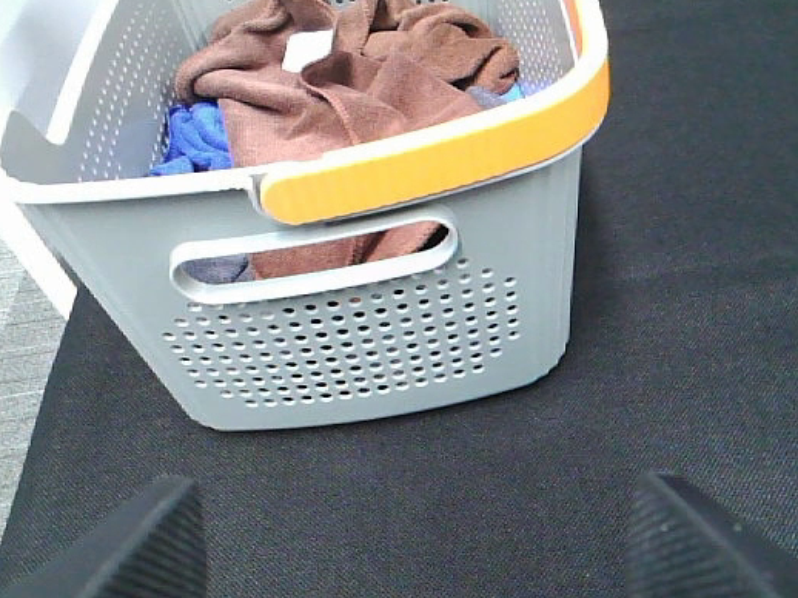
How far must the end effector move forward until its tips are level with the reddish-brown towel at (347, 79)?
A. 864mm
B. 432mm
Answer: B.
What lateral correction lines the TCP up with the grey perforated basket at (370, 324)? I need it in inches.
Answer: Left: 0.7in
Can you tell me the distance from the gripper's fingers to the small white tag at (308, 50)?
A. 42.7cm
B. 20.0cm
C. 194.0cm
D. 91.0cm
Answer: A.
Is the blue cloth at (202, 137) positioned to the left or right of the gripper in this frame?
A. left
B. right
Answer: A.
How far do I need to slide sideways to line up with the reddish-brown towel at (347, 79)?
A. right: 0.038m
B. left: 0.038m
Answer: B.
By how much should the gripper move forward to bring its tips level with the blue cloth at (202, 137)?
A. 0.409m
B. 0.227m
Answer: A.
